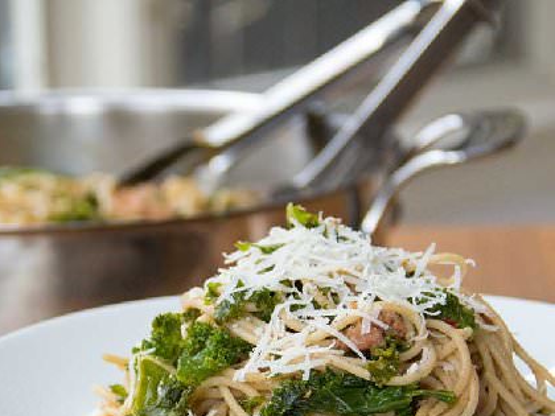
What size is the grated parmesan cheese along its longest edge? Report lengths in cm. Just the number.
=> 7.8
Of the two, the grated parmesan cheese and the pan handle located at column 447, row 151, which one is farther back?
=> pan handle
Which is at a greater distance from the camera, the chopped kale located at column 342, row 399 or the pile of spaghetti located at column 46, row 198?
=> pile of spaghetti
